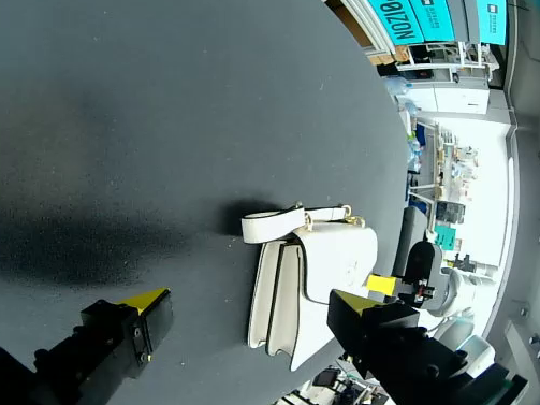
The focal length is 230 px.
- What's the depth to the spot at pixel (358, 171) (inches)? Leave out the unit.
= 14.3
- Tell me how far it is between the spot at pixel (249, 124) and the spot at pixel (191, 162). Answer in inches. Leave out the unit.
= 2.6
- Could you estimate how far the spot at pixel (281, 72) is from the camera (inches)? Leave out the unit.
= 8.4
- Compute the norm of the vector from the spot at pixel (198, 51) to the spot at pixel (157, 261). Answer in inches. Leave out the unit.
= 6.5
